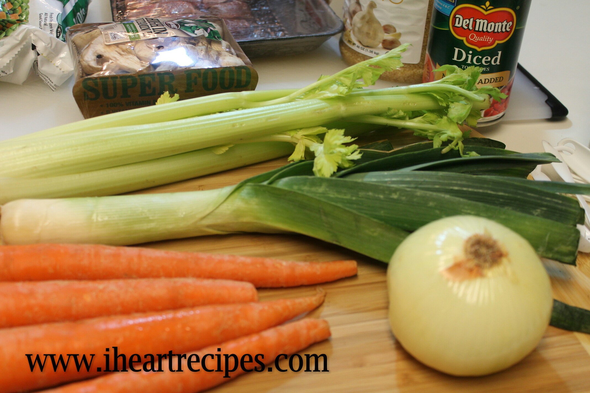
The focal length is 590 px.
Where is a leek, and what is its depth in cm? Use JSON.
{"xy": [484, 192], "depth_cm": 36.6}
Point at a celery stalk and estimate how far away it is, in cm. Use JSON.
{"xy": [160, 112], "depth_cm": 43.2}
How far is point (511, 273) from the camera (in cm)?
29.8
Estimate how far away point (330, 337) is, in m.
0.343
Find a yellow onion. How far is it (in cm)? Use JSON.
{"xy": [467, 296], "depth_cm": 29.5}
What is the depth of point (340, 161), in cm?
38.9
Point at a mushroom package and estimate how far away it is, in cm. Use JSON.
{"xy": [154, 61], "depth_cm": 49.3}
